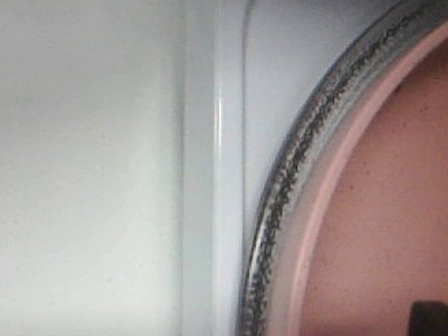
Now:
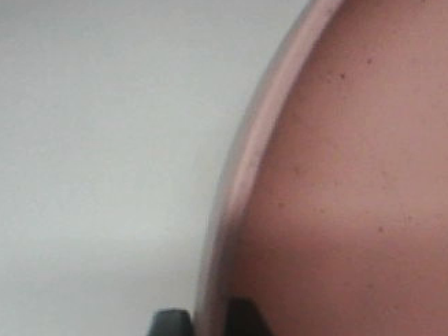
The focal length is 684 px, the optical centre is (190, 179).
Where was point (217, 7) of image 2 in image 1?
[37, 228]
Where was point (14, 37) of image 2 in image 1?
out of view
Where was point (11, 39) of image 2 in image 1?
out of view
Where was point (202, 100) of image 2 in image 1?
[20, 319]
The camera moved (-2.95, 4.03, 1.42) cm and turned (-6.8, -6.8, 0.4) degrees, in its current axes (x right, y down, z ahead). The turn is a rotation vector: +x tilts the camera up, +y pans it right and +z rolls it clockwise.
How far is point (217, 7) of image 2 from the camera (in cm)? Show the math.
Same point in image 1: (37, 228)
Lens distortion: small
Corrected for the turn = (37, 228) rotated by (6.8, 6.8, -0.4) degrees = (121, 147)
Parallax in y = 147 - 7 = 140 px
Pixels from centre = 147 - 179 = -32 px
Depth = (focal length * move down - pixels from centre * move ahead) / parallax = (684 * 4.03 - (-32) * 1.42) / 140 = (2756.52 - (-45.44)) / 140 = 2801.96 / 140 = 20.0 cm
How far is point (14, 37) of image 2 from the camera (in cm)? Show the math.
Same point in image 1: out of view, so can't triangulate
Depth by eye ~ 19.0 cm
